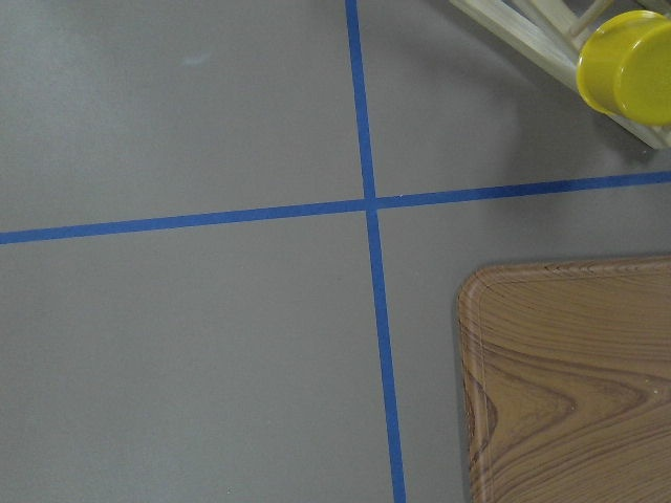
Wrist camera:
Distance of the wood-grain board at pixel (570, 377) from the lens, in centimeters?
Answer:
I'd estimate 39.3 centimeters.
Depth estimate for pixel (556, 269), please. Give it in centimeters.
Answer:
Roughly 40.0 centimeters from the viewpoint.
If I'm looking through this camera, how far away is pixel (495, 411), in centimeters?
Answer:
It's roughly 39.2 centimeters from the lens.
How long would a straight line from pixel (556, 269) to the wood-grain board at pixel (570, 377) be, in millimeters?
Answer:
It's about 88 millimeters.
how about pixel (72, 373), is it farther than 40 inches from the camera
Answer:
no
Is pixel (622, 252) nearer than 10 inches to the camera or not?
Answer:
no
